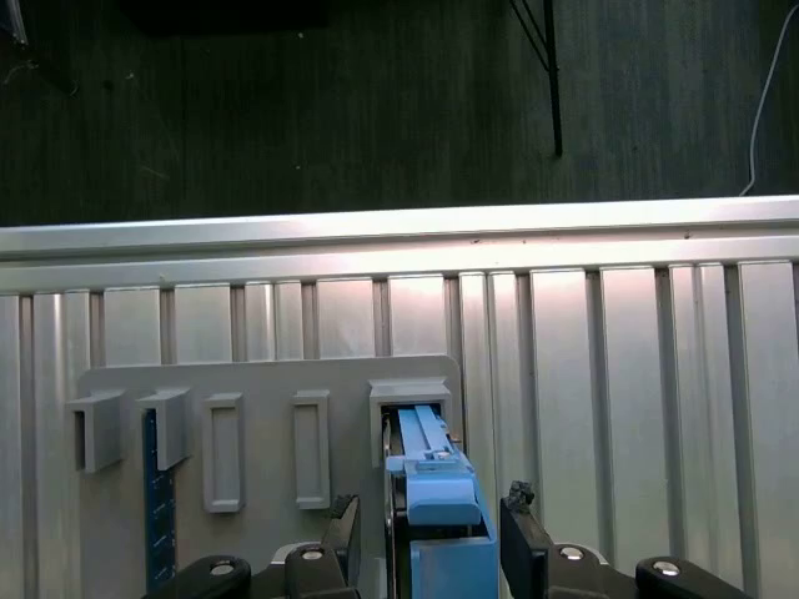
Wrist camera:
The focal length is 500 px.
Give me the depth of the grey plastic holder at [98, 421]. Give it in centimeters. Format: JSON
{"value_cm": 24.5}
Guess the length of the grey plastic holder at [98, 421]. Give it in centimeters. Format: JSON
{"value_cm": 3.7}
